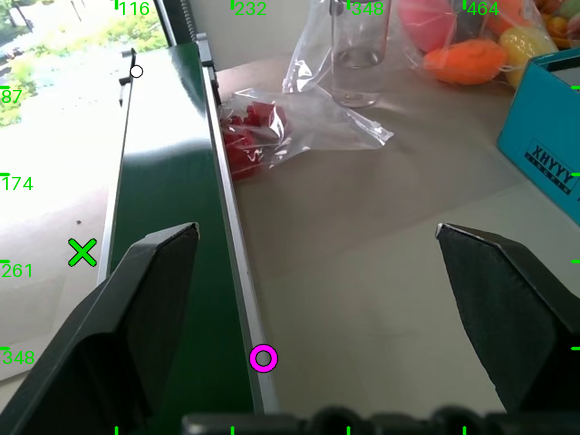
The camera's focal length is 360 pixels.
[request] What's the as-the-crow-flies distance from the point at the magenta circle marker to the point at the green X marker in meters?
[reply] 0.22
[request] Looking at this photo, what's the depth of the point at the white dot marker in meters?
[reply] 0.39
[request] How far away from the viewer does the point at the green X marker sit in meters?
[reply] 0.30
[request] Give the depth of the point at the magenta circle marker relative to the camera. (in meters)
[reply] 0.16
